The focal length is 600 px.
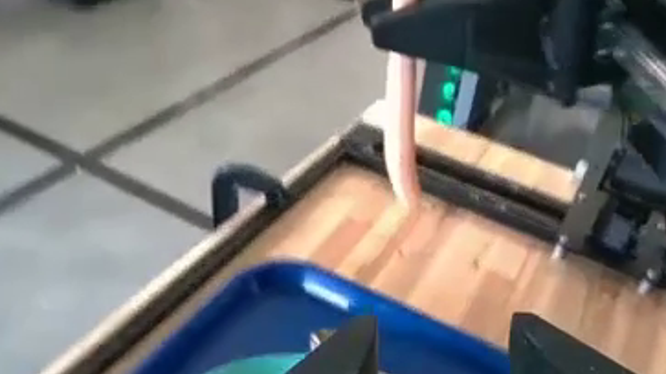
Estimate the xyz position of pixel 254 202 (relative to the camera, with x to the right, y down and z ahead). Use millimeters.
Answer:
(-91, 20, 724)

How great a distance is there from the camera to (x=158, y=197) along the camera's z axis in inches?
84.87

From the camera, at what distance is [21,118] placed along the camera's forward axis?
8.208 feet

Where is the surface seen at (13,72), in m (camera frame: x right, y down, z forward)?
(-1.382, -0.491, 2.798)

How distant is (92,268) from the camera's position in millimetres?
1847

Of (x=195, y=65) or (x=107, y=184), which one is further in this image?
(x=195, y=65)

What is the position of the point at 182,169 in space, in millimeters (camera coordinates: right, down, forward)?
(-552, -58, 2303)

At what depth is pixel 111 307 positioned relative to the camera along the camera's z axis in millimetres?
1723

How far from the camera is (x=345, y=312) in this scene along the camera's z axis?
0.609m

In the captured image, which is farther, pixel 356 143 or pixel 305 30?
pixel 305 30

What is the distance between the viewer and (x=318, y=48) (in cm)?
333.0

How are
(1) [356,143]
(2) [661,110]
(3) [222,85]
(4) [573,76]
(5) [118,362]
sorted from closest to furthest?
1. (2) [661,110]
2. (4) [573,76]
3. (5) [118,362]
4. (1) [356,143]
5. (3) [222,85]

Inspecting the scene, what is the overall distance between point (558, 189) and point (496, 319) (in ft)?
0.916

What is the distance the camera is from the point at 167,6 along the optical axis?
3.590 meters

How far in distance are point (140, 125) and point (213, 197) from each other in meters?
1.889

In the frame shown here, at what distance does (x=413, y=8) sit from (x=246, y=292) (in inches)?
17.19

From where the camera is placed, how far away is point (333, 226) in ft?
2.377

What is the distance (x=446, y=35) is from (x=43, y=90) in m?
2.784

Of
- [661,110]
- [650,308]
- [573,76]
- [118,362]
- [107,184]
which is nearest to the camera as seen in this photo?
[661,110]

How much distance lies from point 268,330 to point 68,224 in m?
1.626

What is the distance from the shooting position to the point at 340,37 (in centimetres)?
347.8

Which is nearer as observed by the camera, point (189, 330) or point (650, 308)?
point (189, 330)

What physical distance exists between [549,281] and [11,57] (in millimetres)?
2890
